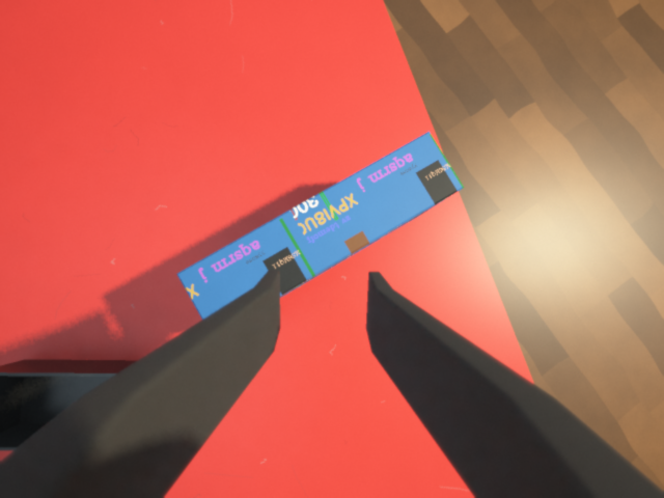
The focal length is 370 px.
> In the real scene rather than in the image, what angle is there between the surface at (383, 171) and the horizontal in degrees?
0
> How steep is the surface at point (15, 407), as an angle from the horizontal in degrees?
90
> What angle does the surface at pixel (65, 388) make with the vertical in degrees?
90
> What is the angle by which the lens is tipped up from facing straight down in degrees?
7
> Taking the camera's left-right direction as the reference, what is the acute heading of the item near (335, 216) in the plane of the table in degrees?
31
